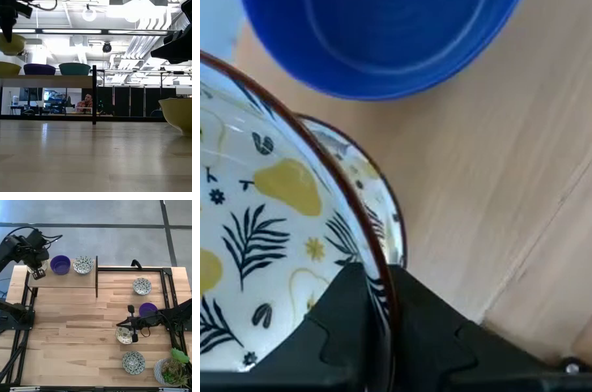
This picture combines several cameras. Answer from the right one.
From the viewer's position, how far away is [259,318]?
0.472 ft

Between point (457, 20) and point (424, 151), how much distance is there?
66 mm

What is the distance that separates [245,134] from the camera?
12.8cm

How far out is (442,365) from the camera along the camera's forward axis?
0.204 ft

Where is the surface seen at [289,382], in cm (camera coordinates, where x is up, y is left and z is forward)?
(-1.5, 0.9, 3.3)

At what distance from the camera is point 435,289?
0.243 meters

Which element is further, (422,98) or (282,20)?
(422,98)

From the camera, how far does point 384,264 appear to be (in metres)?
0.086

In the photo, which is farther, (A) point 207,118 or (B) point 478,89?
(B) point 478,89

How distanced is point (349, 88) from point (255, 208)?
0.083 meters

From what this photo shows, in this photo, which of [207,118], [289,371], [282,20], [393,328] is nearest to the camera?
[289,371]

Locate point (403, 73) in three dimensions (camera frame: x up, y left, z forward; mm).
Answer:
(60, -3, 214)

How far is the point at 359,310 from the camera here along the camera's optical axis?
0.077 meters

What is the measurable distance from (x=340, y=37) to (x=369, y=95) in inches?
1.98

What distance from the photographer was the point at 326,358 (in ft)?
0.192

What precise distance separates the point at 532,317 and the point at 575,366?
1.94 inches

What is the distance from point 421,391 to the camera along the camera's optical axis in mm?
70

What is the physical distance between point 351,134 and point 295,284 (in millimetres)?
119

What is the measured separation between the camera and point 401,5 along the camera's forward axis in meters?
0.215

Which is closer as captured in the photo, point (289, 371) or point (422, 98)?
point (289, 371)

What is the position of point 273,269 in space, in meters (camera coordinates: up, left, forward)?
(-0.026, 0.043, 0.143)

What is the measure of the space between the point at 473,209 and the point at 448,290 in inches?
1.90

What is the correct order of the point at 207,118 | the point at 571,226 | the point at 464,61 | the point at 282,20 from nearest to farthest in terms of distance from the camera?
the point at 207,118, the point at 464,61, the point at 282,20, the point at 571,226
